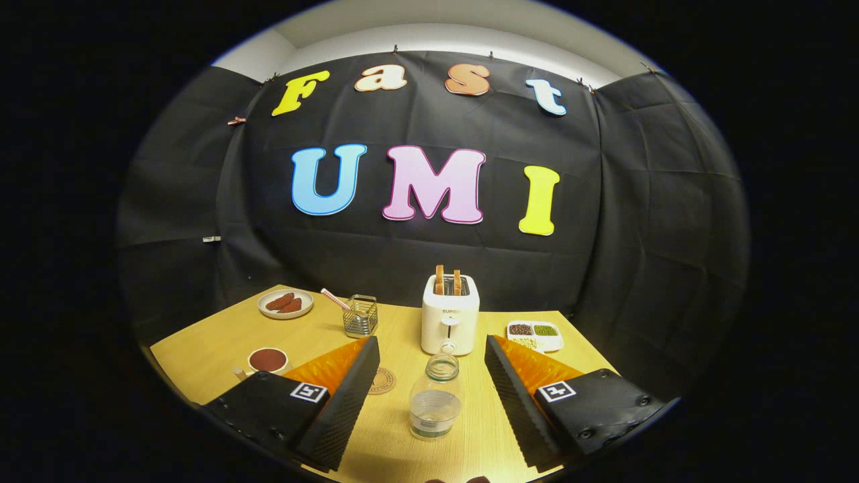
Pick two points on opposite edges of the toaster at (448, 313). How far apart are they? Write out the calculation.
Real size ≈ 11.6 cm
Endpoints: (421, 313), (477, 315)
Size in pixels = √((477 - 421)² + (315 - 313)²) = 56 px
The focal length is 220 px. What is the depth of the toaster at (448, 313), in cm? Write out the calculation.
Distance = focal length × real size / size in pixels = 220 × 11.6 / 56 = 45.6 cm
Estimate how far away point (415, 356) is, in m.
0.433
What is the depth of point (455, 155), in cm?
72.7
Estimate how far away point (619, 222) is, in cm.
68.3
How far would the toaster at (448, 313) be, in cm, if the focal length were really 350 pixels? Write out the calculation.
Distance = focal length × real size / size in pixels = 350 × 11.6 / 56 = 72.5 cm
